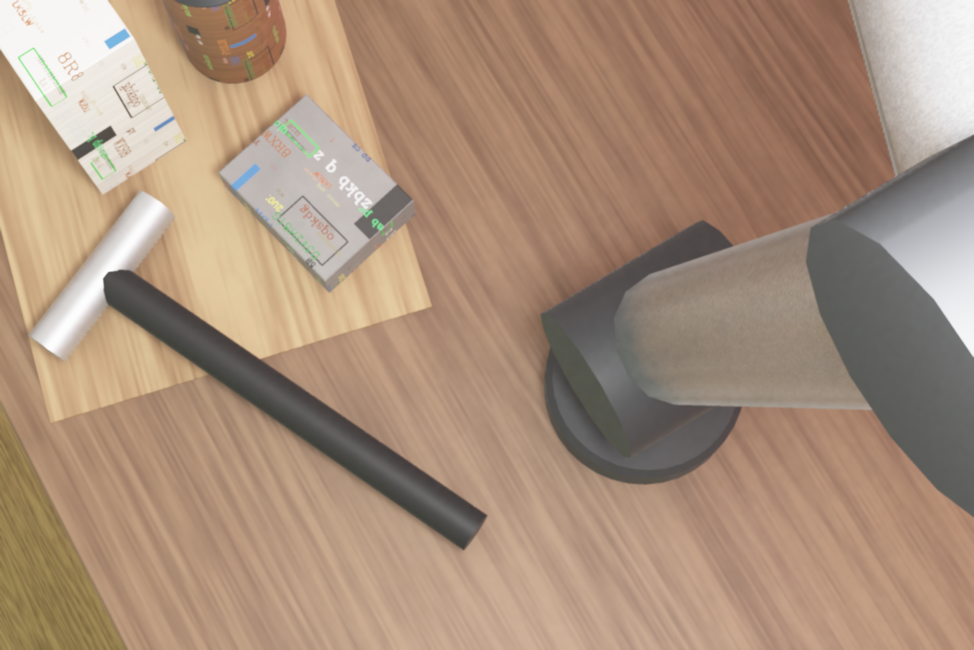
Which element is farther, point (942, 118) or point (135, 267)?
point (135, 267)

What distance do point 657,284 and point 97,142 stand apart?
374 millimetres

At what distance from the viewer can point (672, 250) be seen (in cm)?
86.0

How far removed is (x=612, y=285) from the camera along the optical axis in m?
0.856

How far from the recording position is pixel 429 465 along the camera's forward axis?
0.997 meters

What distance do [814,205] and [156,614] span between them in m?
0.470

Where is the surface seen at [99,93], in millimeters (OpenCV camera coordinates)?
(-214, -127, 919)

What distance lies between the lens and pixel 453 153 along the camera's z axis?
1044 millimetres

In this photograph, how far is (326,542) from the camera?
98.7 cm

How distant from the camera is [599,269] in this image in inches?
40.40

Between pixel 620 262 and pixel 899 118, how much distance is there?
57.9 cm

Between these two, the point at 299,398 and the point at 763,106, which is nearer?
the point at 299,398

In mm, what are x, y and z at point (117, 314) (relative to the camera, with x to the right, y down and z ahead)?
(-226, -6, 1018)

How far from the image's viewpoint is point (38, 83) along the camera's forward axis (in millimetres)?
883

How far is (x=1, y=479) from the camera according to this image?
1.847 m

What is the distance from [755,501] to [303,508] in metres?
0.269
